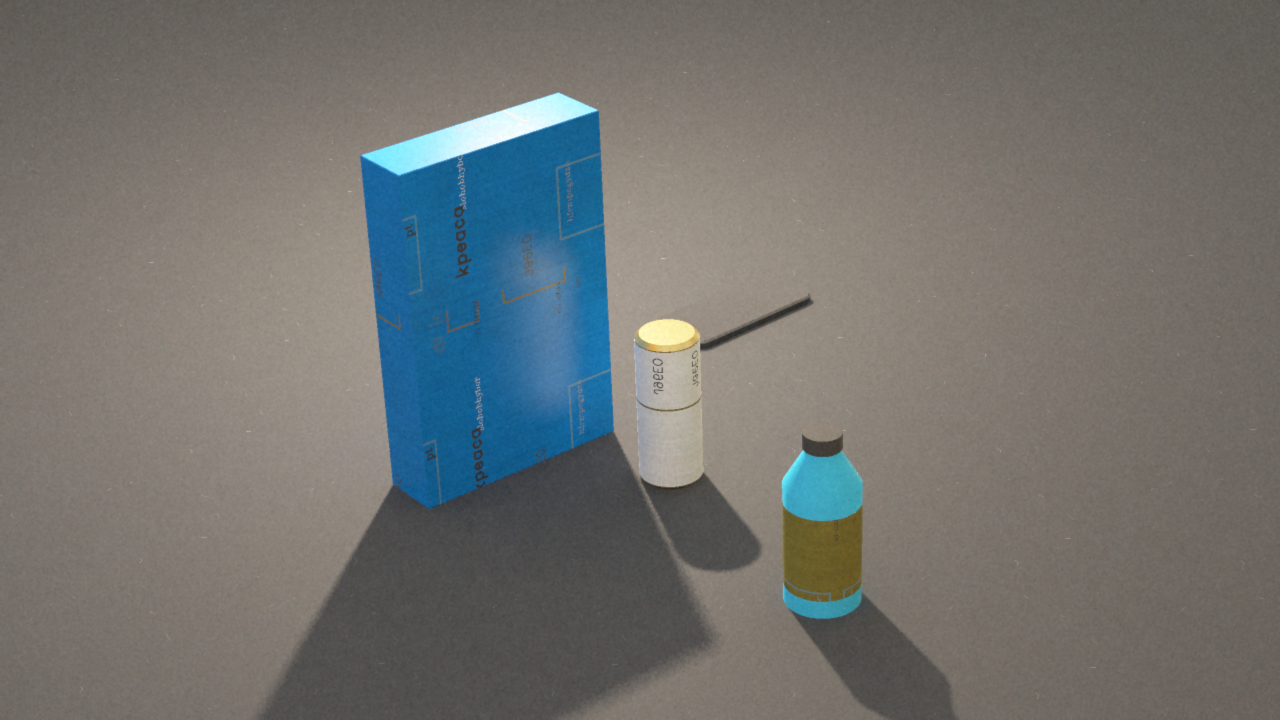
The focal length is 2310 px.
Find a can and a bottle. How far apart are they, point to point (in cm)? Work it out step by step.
Can: pixel (669, 404), depth ≈ 185.4 cm
Bottle: pixel (822, 527), depth ≈ 168.5 cm
Offset across the image ≈ 14.0 cm
Depth offset = 185.4 − 168.5 = 16.9 cm
Distance = √(offset across the image² + depth offset²) = √(14.0² + 16.9²) = 21.9 cm
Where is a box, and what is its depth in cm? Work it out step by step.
Position in the image: (490, 295)
Edges: (477, 119), (513, 473)
Size in the image = √((513 − 477)² + (473 − 119)²) = 356 px
Physical size ≈ 30.3 cm
Distance = focal length × physical size / size in the image = 2310 × 30.3 / 356 = 196.6 cm
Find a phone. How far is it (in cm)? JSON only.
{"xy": [739, 308], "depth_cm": 216.6}
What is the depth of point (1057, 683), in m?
1.641
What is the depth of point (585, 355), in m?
1.931
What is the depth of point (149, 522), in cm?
187.9
